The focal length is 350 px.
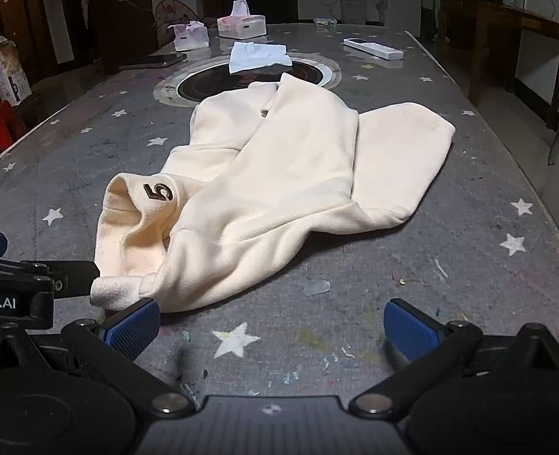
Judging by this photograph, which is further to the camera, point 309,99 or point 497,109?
point 497,109

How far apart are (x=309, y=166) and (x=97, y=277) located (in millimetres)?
173

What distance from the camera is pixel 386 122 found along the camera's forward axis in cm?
30.8

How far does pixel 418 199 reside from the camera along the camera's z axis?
0.248 meters

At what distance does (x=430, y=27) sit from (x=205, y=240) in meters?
4.792

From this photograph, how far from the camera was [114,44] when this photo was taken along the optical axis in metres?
3.116

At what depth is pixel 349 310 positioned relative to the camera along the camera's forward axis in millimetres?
189

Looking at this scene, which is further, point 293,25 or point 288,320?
point 293,25

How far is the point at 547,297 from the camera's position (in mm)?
177

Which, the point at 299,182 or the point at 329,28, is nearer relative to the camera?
the point at 299,182

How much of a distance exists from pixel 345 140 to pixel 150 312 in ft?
0.712

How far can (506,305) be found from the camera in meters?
0.178

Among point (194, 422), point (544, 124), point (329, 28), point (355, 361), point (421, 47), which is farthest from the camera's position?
point (544, 124)

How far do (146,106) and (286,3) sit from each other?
4523mm

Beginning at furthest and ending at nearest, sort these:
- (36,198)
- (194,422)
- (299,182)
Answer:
(36,198), (299,182), (194,422)

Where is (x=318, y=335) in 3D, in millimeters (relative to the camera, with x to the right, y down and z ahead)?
(21, 58, 178)

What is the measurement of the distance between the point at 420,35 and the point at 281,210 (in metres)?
4.690

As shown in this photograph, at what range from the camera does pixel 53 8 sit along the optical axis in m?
3.278

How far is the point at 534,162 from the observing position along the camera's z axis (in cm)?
151.7

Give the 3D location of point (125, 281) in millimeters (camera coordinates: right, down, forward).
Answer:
(-81, 29, 169)

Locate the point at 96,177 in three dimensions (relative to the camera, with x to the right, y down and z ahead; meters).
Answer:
(-0.185, -0.050, 0.314)

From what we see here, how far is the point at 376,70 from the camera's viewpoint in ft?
1.746

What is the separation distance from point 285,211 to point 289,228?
0.013 m
